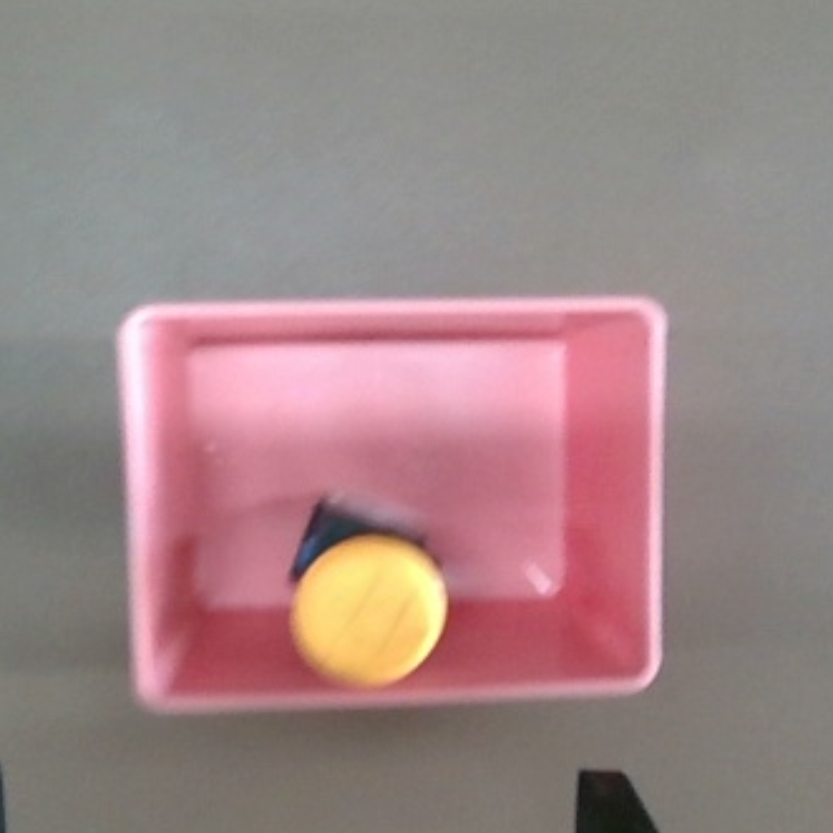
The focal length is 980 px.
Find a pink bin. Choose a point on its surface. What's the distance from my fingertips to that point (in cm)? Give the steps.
Where the fingertips would meet: at (299, 793), depth: about 16.4 cm
Pink bin: at (396, 323), depth: about 28.4 cm
Forward = object depth - fingertip depth = 28.4 - 16.4 = 12.0 cm
Right of the fingertips: about 2.0 cm
Down from the fingertips: about -9.3 cm
Distance = sqrt(forward^2 + right^2 + down^2) = sqrt(12.0^2 + 2.0^2 + (-9.3)^2) = 15.3 cm
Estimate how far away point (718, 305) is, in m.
0.334
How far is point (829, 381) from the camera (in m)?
0.339
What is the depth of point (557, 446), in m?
0.333
